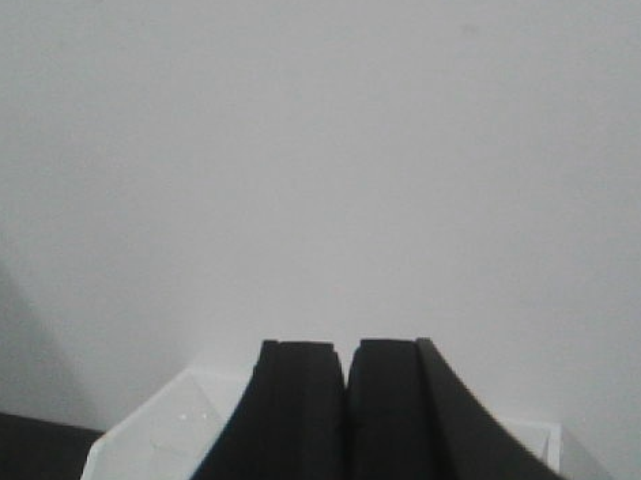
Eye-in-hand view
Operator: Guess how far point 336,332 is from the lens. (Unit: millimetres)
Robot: Around 799 mm.
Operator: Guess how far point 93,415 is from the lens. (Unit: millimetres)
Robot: Around 966 mm.
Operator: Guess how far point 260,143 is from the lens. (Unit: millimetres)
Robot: Around 772 mm.
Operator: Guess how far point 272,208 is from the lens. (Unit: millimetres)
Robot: Around 788 mm.
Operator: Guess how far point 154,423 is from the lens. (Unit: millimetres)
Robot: Around 784 mm.
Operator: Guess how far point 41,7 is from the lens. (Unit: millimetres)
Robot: Around 824 mm.
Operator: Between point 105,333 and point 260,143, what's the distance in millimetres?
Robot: Around 354 mm.
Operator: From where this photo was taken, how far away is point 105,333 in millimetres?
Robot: Around 920 mm.
